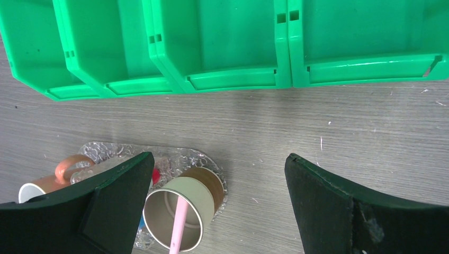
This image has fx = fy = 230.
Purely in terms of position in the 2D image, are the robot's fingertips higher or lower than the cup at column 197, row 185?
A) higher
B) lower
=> A
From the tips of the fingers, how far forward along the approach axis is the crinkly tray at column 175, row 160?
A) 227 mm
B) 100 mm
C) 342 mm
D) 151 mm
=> B
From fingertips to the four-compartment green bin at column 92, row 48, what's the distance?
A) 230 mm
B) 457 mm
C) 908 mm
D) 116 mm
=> A
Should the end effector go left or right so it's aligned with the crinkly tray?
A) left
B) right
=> A
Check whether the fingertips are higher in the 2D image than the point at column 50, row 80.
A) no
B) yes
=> A
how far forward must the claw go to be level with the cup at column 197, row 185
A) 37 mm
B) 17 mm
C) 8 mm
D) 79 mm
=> A
